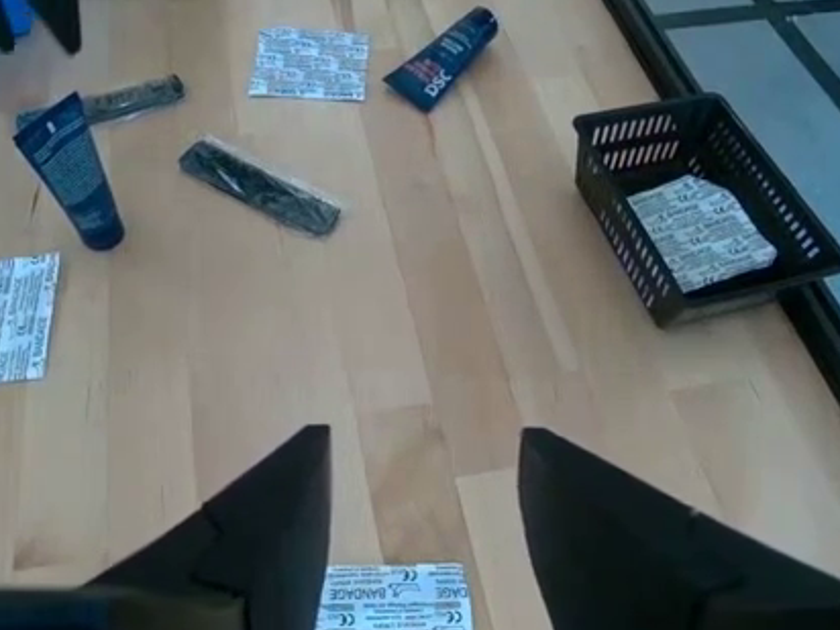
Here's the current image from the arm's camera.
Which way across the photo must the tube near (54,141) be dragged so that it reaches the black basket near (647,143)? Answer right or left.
right
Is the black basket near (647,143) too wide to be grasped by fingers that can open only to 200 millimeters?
no
